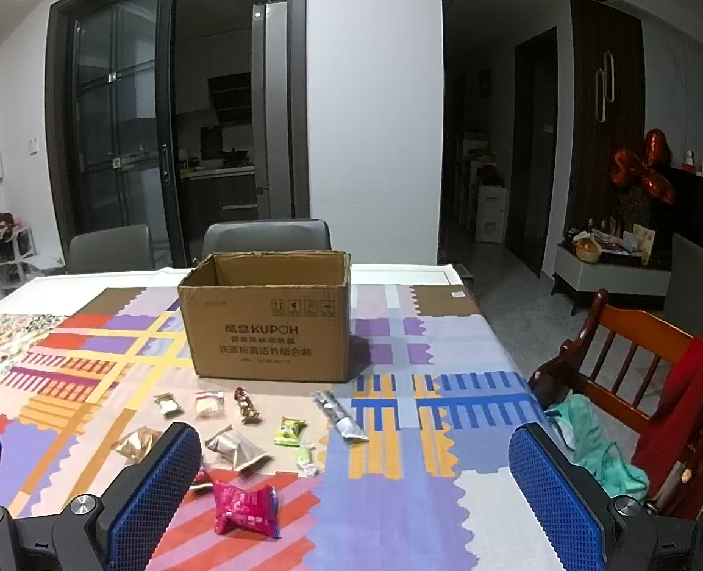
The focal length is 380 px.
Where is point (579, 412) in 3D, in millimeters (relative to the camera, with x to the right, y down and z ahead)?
(409, 221, 556)

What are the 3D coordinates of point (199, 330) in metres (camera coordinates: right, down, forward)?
(-0.213, 0.061, 0.494)

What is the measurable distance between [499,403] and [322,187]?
53.56 inches

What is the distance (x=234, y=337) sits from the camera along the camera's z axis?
19.51 inches

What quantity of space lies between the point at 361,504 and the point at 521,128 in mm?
3592

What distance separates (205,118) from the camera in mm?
3612

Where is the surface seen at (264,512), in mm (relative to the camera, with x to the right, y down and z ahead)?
(-84, 213, 303)

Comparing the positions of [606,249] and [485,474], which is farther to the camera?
[606,249]

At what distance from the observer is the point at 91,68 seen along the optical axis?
1482mm

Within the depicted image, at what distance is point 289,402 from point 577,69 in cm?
272.3

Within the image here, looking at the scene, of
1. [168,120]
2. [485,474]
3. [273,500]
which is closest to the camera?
[273,500]

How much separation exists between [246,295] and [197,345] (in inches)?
4.66

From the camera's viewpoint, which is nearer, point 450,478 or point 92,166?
point 450,478

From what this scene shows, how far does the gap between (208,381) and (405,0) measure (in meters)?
1.654

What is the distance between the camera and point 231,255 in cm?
60.3

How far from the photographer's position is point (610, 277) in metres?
2.072

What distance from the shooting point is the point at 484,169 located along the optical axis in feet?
11.937

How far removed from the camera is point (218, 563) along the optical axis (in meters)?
0.259

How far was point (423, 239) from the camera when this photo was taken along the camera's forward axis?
172.4 centimetres

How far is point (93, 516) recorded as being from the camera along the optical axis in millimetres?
56

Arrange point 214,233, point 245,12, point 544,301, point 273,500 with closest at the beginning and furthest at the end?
point 273,500
point 214,233
point 544,301
point 245,12

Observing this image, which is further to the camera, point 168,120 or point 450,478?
point 168,120

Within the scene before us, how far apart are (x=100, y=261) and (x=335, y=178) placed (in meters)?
1.025
